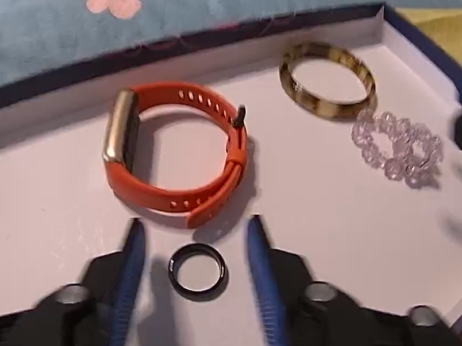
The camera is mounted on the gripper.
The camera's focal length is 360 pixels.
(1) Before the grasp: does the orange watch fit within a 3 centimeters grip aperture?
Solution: No
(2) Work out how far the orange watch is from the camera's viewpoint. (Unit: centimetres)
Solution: Around 13.9 centimeters
